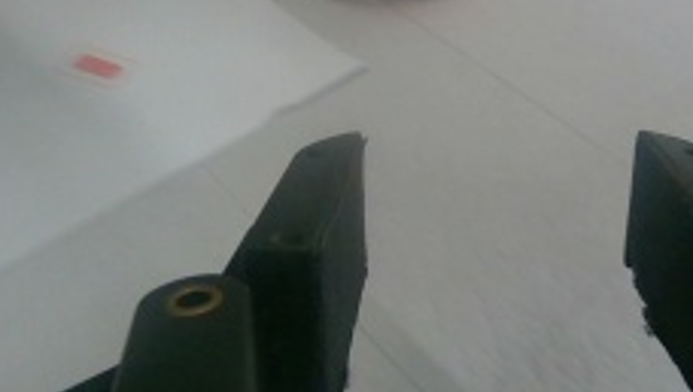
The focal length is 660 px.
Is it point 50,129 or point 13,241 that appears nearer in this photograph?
point 13,241

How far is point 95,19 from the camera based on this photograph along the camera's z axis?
225 millimetres

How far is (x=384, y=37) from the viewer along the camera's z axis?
22.0cm

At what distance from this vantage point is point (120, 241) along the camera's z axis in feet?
0.56

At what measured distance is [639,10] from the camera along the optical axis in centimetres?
23.3

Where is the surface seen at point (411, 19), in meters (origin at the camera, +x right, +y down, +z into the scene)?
(0.023, -0.062, 0.227)

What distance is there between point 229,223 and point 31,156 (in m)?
0.06

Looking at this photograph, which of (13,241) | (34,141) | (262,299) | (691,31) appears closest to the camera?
(262,299)

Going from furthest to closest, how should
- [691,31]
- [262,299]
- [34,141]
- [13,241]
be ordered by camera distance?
[691,31], [34,141], [13,241], [262,299]

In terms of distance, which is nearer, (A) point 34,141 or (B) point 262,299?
(B) point 262,299

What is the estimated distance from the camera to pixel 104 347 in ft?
0.50

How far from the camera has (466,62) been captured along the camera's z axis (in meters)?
0.21

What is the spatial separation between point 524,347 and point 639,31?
0.14 metres

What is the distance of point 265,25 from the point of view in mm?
223

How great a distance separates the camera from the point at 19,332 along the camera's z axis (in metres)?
0.15

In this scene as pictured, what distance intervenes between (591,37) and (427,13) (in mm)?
59

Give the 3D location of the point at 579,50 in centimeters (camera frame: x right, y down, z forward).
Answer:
(8.1, -5.0, 21.7)

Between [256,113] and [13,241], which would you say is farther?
[256,113]

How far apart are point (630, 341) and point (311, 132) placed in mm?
102

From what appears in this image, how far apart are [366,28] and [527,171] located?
0.258 feet

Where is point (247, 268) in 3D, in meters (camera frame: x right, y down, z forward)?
(-0.010, 0.008, 0.075)

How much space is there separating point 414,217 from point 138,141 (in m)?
0.08

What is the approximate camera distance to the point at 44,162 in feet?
0.61
